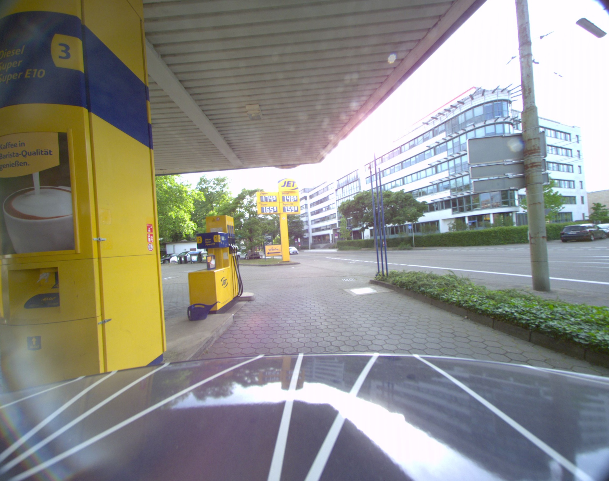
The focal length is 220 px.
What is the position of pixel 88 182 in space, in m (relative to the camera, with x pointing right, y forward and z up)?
(-1.92, 1.97, 0.52)

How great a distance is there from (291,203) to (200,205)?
1916 inches

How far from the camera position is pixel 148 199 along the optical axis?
8.79 feet

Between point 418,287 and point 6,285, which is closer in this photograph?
point 6,285

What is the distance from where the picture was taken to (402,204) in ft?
102

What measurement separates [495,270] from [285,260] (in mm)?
14790

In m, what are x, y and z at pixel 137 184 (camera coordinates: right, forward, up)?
(-1.91, 2.53, 0.64)

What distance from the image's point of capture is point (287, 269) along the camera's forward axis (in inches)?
681

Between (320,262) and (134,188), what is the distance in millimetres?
19467

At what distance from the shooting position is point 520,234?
23849 millimetres

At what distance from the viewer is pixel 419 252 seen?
2452cm

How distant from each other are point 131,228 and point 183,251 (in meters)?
38.0

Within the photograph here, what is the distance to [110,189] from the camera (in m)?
2.17

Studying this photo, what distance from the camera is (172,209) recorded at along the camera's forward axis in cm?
3424

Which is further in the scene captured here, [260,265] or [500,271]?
[260,265]

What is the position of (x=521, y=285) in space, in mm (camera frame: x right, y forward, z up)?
(7525, 7836, -1554)

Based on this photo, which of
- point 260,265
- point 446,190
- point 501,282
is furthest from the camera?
point 446,190

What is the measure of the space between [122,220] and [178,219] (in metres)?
37.3

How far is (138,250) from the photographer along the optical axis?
2.48 meters

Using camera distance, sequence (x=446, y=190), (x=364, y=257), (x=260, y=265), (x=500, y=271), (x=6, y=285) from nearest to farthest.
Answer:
(x=6, y=285) < (x=500, y=271) < (x=260, y=265) < (x=364, y=257) < (x=446, y=190)

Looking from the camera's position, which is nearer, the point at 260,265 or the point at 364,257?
the point at 260,265

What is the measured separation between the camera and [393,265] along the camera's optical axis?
15462 mm

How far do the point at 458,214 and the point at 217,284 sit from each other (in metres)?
39.9
